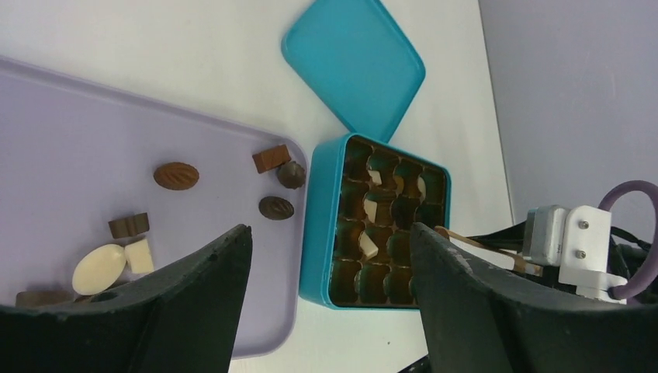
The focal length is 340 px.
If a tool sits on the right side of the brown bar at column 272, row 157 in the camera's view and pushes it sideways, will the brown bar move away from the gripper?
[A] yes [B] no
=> [A]
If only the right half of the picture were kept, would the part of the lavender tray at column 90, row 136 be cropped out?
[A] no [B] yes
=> [B]
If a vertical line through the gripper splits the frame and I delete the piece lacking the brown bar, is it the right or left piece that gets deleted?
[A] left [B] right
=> [B]
